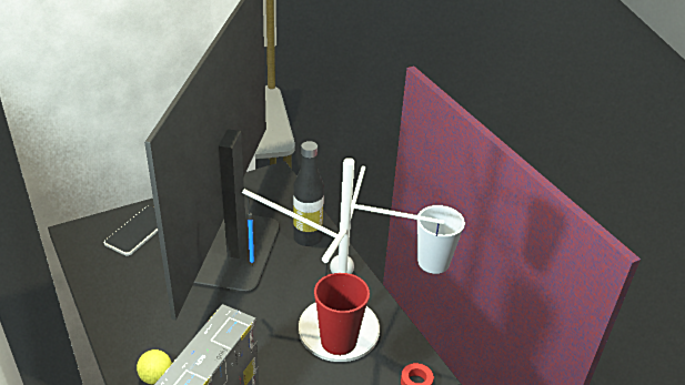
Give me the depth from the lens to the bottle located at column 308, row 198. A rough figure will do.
About 150 cm
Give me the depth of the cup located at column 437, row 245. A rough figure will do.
About 122 cm
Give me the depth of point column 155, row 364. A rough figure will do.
About 126 cm
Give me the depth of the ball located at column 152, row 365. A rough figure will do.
About 126 cm
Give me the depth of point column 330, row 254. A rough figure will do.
About 113 cm
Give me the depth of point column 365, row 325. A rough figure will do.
About 140 cm
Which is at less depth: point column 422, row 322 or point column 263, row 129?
Point column 263, row 129
